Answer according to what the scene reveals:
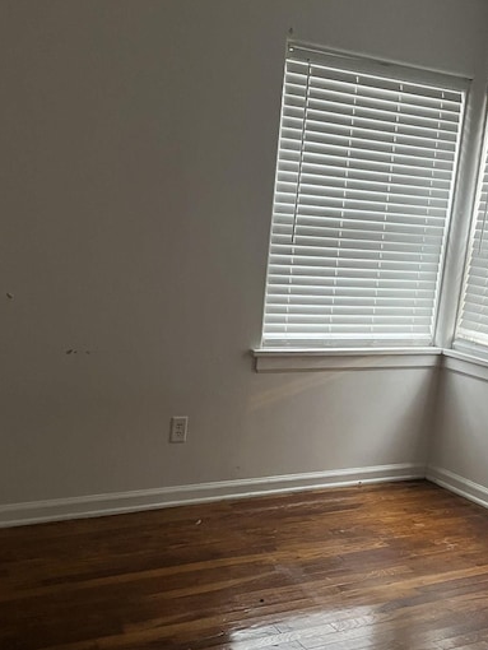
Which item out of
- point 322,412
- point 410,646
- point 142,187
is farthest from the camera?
point 322,412

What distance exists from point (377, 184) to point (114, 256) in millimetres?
1397

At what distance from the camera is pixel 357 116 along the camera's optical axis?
12.4 ft

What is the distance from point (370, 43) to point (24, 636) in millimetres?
2930

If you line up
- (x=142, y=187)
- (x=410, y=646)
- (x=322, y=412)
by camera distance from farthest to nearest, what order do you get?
(x=322, y=412), (x=142, y=187), (x=410, y=646)

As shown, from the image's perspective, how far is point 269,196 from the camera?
362 centimetres

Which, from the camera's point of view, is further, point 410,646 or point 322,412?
point 322,412

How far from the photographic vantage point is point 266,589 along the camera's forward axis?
2.92 metres

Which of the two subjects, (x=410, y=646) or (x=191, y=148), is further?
(x=191, y=148)

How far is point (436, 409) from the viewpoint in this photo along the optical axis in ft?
14.0

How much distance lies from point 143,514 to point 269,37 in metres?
2.19

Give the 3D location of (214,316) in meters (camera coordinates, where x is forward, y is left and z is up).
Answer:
(3.59, 0.13, 0.04)

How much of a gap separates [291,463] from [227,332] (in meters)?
0.79

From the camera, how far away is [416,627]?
8.93 feet

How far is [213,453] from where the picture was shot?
3.70 meters

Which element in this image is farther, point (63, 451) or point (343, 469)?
point (343, 469)

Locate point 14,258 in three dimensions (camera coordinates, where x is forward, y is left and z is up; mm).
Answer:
(3139, 910, 262)

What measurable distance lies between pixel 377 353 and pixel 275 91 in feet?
4.54

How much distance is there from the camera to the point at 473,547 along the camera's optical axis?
3.44m

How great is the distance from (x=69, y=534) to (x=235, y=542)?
704 millimetres

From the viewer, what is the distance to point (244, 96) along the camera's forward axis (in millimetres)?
3488

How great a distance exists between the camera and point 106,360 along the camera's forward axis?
11.1 ft

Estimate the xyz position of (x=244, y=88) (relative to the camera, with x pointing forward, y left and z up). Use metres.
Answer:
(3.48, 0.00, 1.02)
